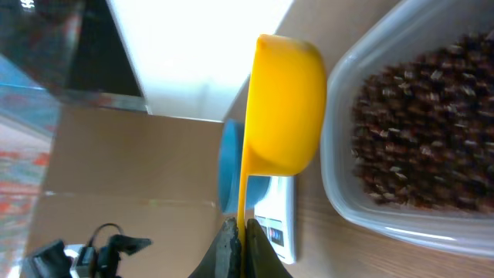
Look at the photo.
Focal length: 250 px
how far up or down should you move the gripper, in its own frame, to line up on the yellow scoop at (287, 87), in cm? up by 4.9 cm
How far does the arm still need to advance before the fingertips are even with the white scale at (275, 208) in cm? 25.6 cm
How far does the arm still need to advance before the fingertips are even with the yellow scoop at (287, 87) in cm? 2.4 cm
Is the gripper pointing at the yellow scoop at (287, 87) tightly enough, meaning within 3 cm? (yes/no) no
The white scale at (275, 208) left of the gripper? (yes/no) no
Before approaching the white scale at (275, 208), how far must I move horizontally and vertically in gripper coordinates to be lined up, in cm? right by 4.8 cm / down by 20.4 cm
